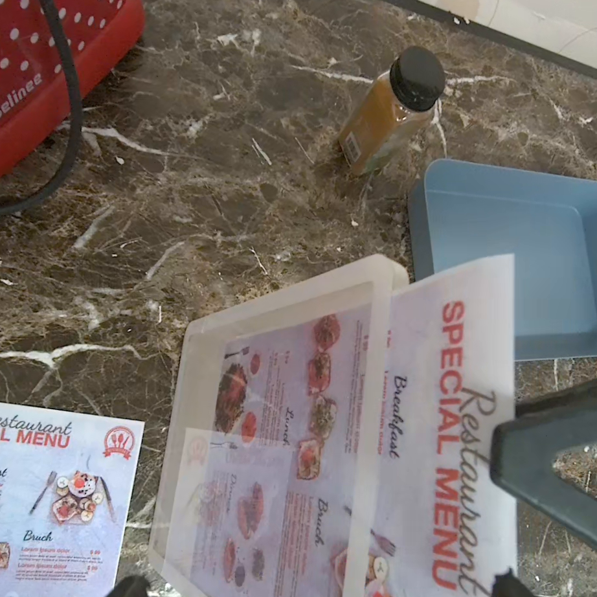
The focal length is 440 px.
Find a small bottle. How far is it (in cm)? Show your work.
Location: (394, 111)
Endpoints: (369, 90), (413, 134)
Size in the image = √((413 - 369)² + (134 - 90)²) = 62 px
True size ≈ 4.9 cm
Distance = focal length · true size / size in the image = 440 · 4.9 / 62 = 34.8 cm
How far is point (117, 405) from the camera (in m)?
0.322
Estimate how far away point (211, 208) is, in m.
0.367
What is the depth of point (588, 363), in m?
0.509
